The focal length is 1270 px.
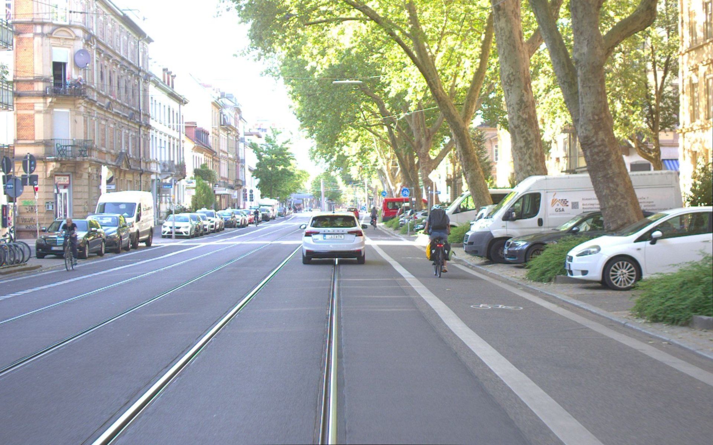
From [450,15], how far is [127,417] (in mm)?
52305

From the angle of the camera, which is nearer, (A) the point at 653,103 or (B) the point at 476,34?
(B) the point at 476,34

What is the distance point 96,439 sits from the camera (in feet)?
27.6

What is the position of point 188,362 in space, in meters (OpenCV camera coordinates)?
(-1.64, 1.42, 12.63)

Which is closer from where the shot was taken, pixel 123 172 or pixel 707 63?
pixel 707 63

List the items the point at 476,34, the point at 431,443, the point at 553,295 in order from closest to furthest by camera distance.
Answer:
the point at 431,443, the point at 553,295, the point at 476,34

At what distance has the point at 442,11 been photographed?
56.6 meters

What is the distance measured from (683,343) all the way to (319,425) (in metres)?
7.09

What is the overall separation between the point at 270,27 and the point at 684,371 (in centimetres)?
3544

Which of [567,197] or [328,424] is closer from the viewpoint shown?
[328,424]

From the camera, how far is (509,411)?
960 centimetres

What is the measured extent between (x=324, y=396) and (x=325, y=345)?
389 cm

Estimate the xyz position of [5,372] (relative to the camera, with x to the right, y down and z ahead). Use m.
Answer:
(-3.33, 1.46, 12.11)

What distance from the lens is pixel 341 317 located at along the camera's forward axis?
58.1 ft

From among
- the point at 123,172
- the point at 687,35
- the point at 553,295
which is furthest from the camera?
the point at 123,172

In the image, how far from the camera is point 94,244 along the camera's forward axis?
44592 mm

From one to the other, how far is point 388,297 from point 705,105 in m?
42.6

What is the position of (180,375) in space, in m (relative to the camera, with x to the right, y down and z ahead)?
(-1.56, 1.41, 11.41)

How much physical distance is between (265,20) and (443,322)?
98.6ft

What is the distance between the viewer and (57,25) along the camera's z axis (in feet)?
242

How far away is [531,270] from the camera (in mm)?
31526

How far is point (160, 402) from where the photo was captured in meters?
10.1

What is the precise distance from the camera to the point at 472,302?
68.6 feet
